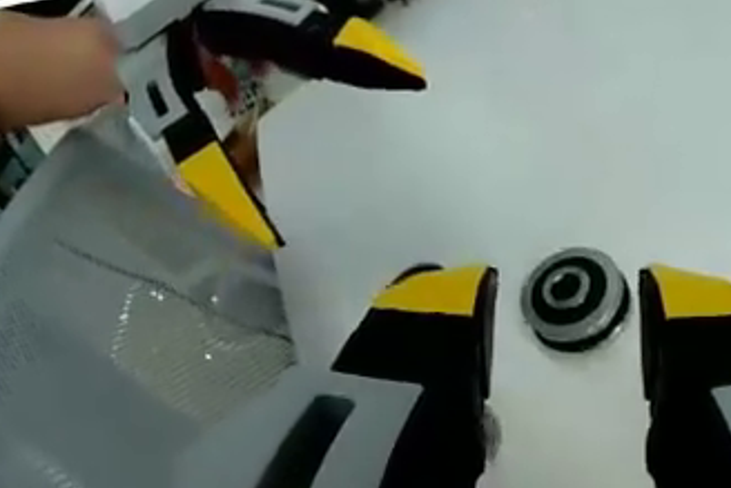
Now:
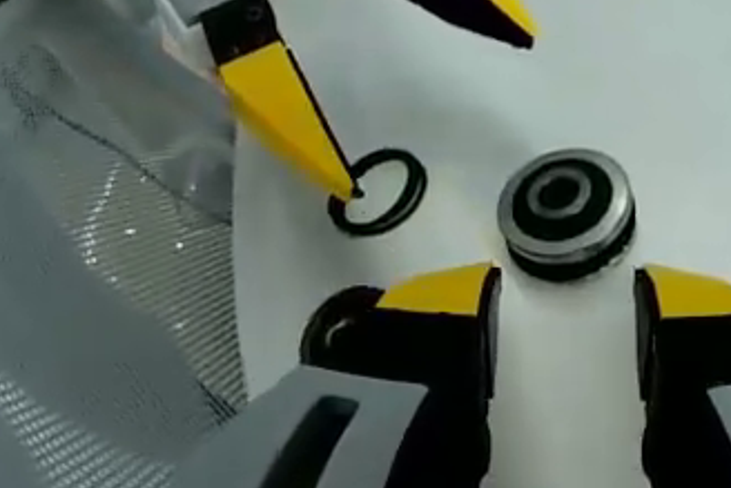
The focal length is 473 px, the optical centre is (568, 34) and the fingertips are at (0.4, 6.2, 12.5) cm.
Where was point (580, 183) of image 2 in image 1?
[581, 278]
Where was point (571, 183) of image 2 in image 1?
[575, 278]
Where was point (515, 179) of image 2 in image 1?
[532, 277]
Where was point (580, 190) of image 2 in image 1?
[582, 283]
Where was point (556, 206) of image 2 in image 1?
[564, 297]
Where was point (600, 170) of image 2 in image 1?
[596, 264]
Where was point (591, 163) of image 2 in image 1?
[589, 259]
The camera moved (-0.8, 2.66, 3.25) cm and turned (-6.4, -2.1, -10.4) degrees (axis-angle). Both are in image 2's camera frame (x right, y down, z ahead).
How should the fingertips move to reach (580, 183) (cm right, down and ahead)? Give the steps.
Same point in image 1: (581, 278)
Lens distortion: too large to triangulate
Estimated depth ≈ 13.6 cm
Right of the camera = (x - centre x) · depth / focal length = (580 - 568) · 13.6 / 473 = 0.3 cm
Down from the camera = (y - centre y) · depth / focal length = (183 - 34) · 13.6 / 473 = 4.3 cm
Offset = (right, down, depth) - fingertips = (0.3, 4.3, 13.6) - (0.4, 6.2, 12.5) = (-0.1, -1.9, 1.1) cm
Is that point where the fingertips would close? maybe
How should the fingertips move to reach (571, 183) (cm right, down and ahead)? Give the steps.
Same point in image 1: (575, 278)
Lens distortion: too large to triangulate
Estimated depth ≈ 13.7 cm
Right of the camera ≈ 0.1 cm
Down from the camera ≈ 4.5 cm
Offset = (right, down, depth) - fingertips = (0.1, 4.5, 13.7) - (0.4, 6.2, 12.5) = (-0.3, -1.7, 1.2) cm
Is that point where the fingertips would close? maybe
